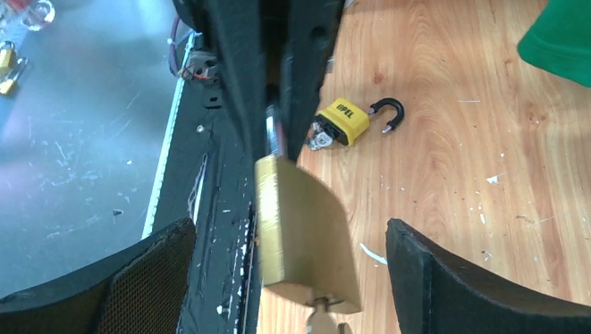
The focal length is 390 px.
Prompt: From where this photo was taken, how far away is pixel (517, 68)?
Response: Depth: 40.9 cm.

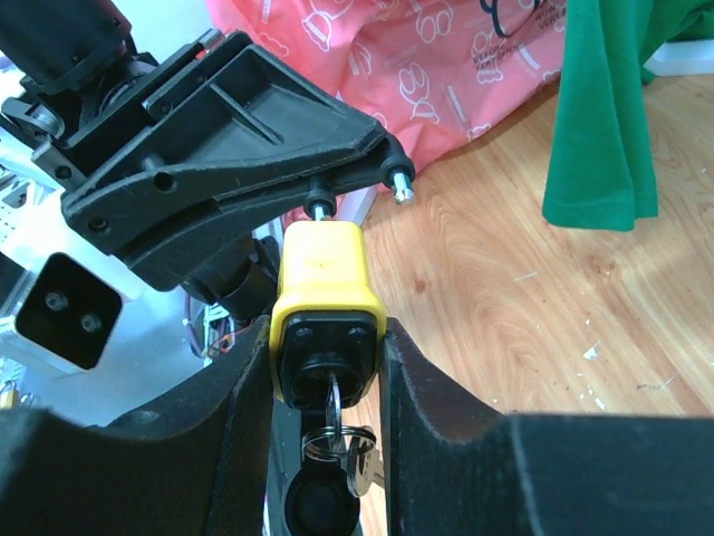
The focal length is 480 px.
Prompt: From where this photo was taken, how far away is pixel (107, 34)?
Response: Depth: 22.4 cm.

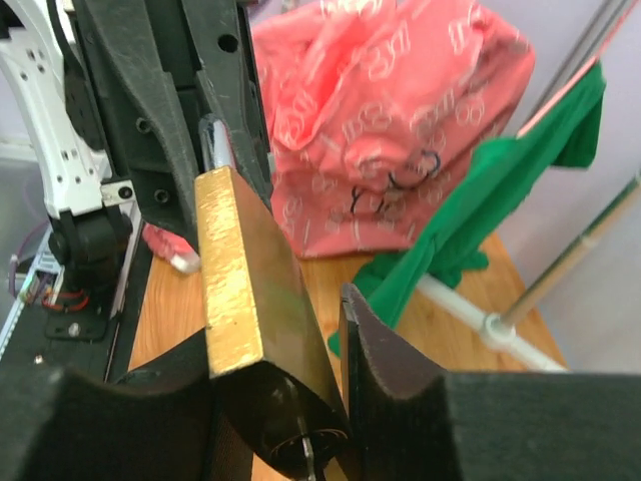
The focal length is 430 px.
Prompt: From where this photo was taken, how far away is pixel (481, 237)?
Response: Depth: 61.5 cm.

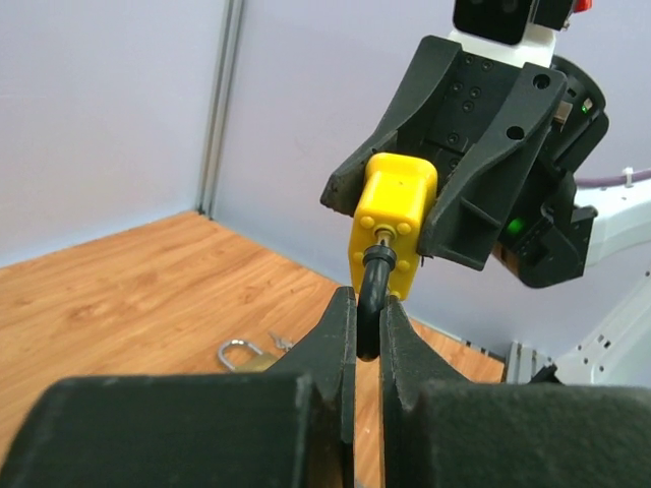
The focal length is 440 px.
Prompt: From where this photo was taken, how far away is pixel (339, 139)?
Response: Depth: 85.4 cm.

